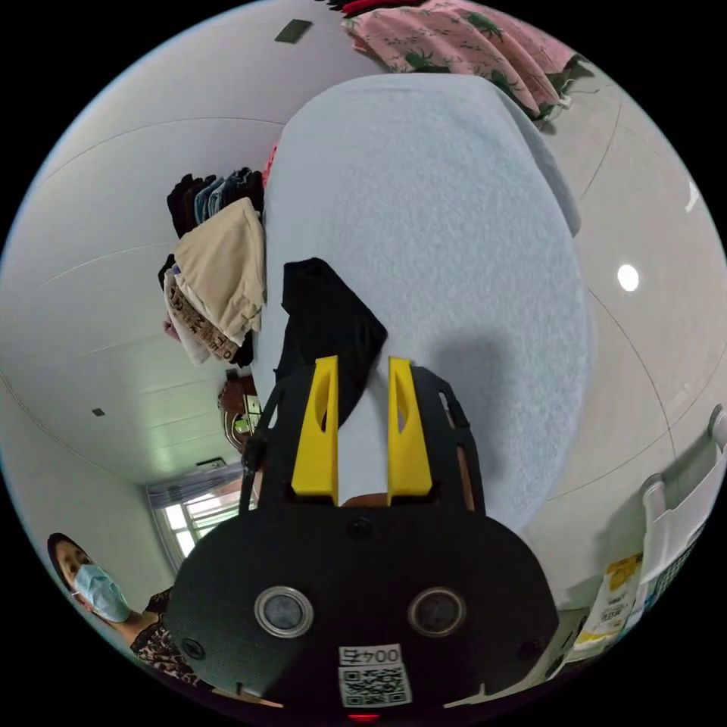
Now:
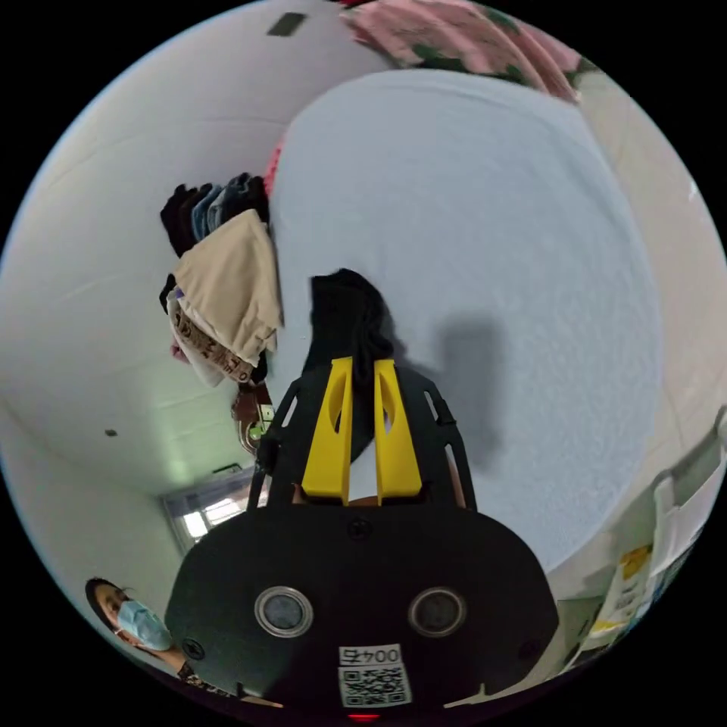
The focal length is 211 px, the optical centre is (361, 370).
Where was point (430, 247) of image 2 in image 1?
[364, 204]
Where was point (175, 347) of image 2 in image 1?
[167, 323]
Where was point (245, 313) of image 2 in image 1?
[234, 292]
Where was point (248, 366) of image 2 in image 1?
[233, 345]
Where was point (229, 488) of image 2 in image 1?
[211, 483]
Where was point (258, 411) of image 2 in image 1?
[244, 403]
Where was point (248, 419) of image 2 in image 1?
[233, 411]
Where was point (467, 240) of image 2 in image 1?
[387, 192]
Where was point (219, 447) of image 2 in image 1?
[204, 438]
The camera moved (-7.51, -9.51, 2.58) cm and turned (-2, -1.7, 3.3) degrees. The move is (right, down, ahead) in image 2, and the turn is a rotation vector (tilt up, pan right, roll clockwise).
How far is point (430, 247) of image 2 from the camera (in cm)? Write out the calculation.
In image 1: (364, 204)
Lens distortion: too large to triangulate
Estimated depth ≈ 19.4 cm
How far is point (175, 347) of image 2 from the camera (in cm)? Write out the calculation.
In image 1: (167, 323)
Lens distortion: too large to triangulate
Estimated depth ≈ 77.6 cm
